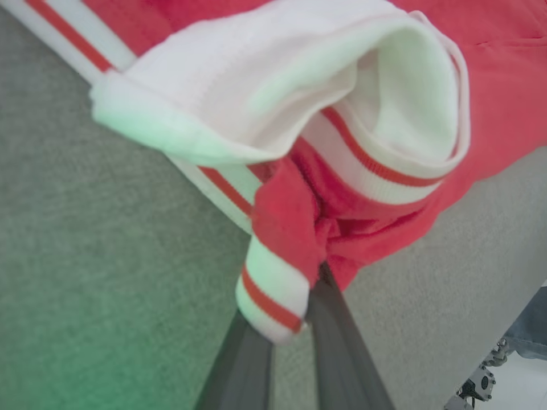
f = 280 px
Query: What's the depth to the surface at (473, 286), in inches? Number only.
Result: 6.6
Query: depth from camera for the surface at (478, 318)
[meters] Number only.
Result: 0.171
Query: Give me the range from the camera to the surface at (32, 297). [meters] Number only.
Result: 0.087
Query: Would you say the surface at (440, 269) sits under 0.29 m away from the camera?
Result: yes
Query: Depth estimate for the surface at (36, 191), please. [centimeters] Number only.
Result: 9.0
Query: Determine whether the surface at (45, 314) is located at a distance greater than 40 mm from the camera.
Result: yes
